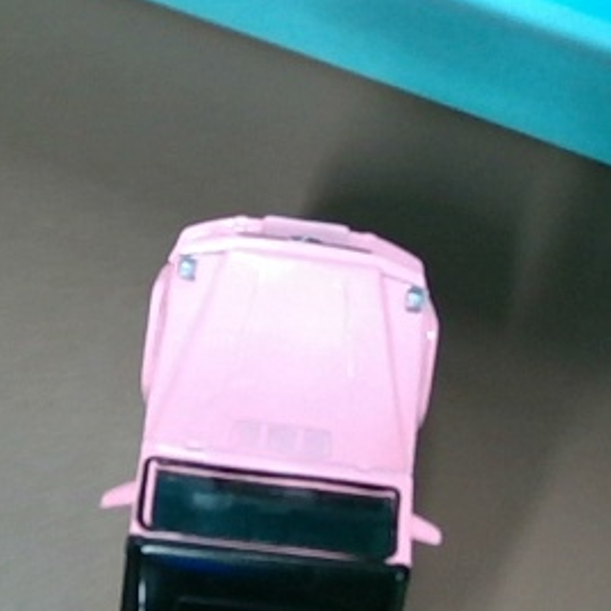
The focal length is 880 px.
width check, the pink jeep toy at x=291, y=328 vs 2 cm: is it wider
yes

